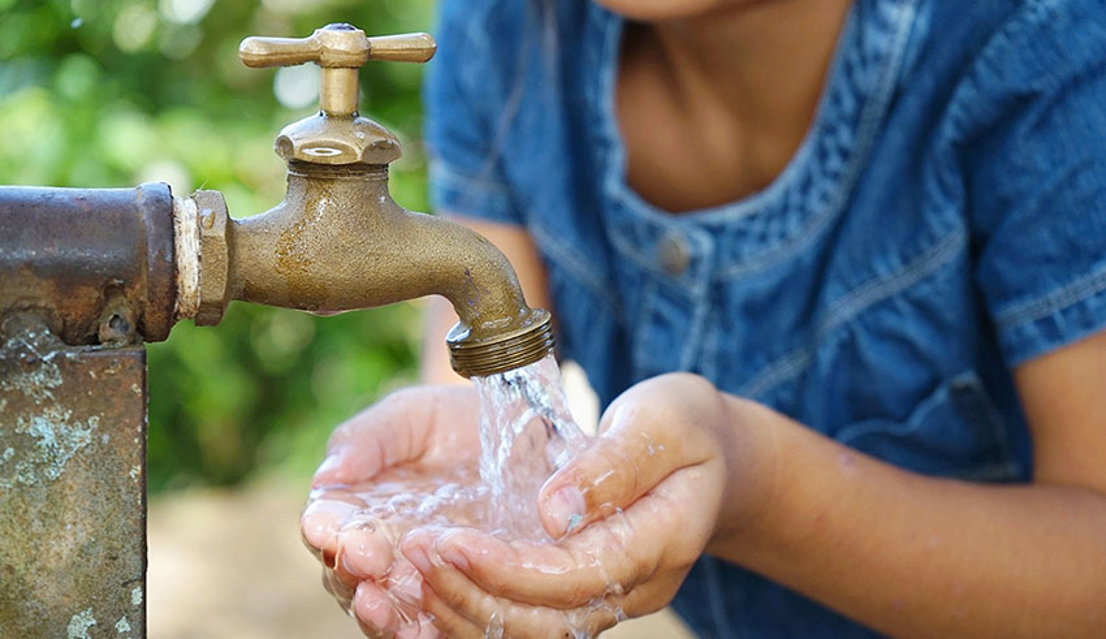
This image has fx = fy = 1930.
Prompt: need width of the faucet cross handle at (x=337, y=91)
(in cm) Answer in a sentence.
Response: It measures about 4.5 centimeters.

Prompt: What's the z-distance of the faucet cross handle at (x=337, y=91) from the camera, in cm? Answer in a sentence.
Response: The camera is 48.2 centimeters from the faucet cross handle at (x=337, y=91).

